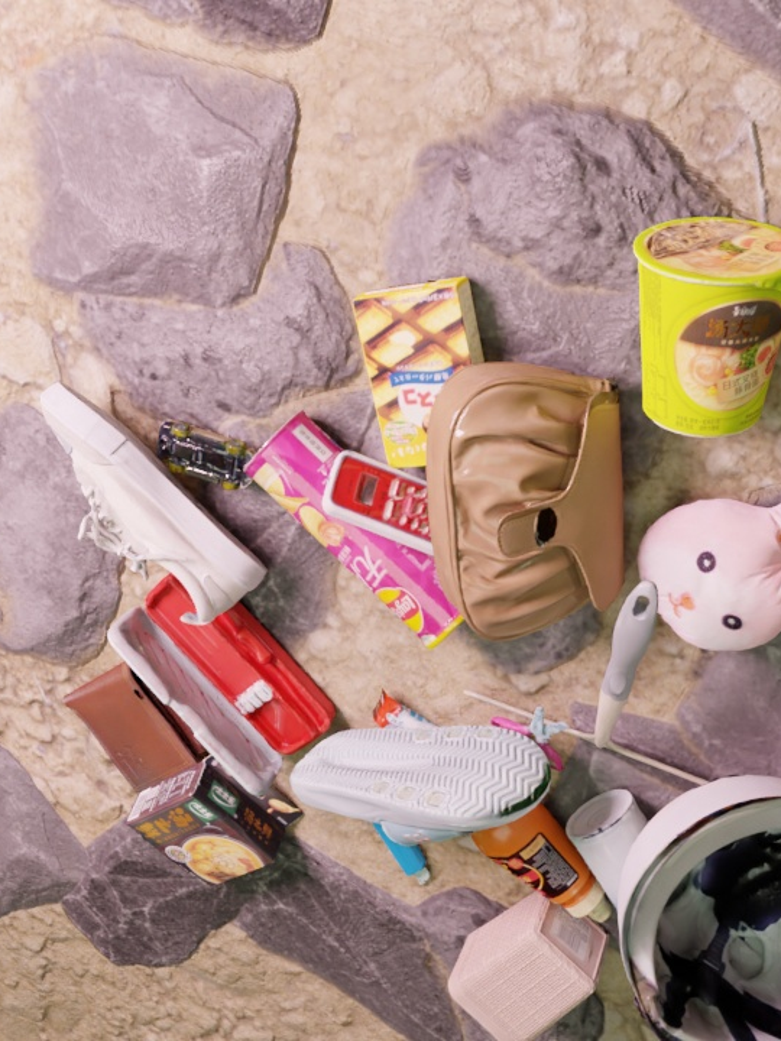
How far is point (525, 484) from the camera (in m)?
0.924
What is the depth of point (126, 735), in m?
1.273
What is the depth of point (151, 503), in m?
1.083
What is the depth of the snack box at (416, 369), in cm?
101.8
